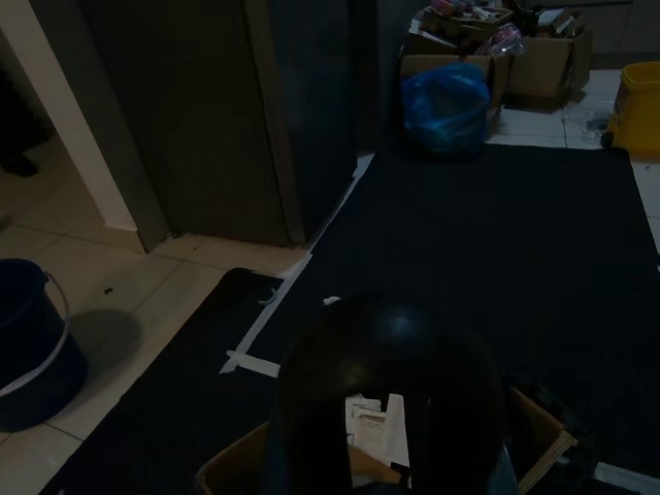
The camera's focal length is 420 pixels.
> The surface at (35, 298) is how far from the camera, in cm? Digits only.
79.2
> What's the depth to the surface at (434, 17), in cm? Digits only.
154.2
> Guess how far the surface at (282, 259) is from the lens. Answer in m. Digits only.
1.178
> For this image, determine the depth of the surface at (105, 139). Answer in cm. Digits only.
108.7
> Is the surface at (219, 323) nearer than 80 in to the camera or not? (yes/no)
yes
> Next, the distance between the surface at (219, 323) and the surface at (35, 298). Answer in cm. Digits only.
37.8
